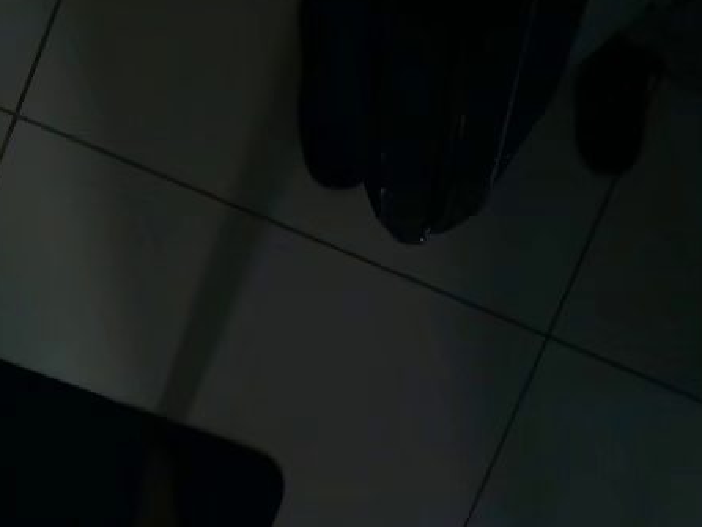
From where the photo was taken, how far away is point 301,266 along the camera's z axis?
2.061 ft

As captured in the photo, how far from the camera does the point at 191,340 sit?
629 millimetres

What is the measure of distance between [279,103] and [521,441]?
433 mm

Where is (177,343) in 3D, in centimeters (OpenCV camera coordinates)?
(-17.6, 8.1, 62.9)

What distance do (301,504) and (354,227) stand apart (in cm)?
30.0

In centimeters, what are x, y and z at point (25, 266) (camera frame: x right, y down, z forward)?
(-31.7, 0.3, 61.3)

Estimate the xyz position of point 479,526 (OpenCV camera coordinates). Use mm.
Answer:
(141, 291, 672)

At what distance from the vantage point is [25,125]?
1.980 ft

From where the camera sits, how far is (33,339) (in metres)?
0.620

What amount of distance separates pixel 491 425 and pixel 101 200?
0.459m

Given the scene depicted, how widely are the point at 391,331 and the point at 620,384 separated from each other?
25.9 centimetres

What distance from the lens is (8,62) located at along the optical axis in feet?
1.965

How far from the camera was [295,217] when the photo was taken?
2.053ft

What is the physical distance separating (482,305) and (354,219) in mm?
159

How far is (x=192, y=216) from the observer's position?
619mm

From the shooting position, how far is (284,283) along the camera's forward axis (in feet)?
2.065

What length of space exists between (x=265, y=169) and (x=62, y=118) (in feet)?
0.642

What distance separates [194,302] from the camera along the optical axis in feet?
2.055
